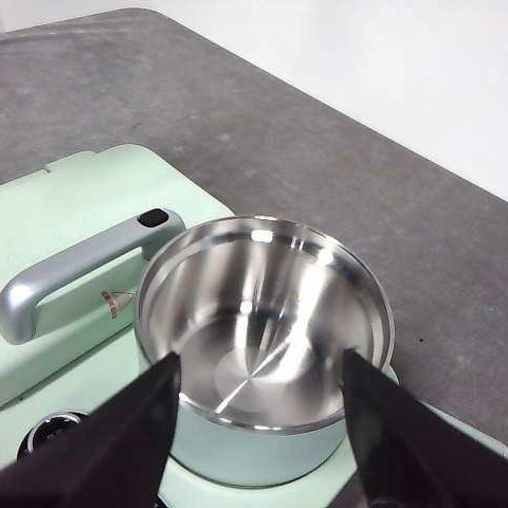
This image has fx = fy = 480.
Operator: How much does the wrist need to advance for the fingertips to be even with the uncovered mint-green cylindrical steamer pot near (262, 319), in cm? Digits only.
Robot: 21.8
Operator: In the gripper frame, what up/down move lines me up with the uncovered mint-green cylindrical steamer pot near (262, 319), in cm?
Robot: 10.8 down
